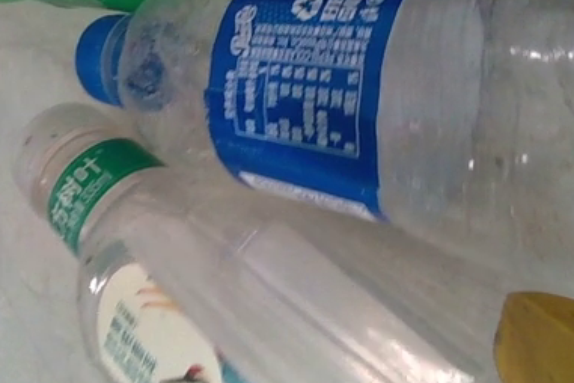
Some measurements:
Q1. Trimming a strip off just one side edge, which side, left or right, would you crop to cut out the blue label @ (291,95) but keep the Pocari Sweat bottle @ (502,103)?
A1. left

Q2. To shift the view from the blue label @ (291,95) toward the Pocari Sweat bottle @ (502,103), should the camera pan right or left?
A2. right

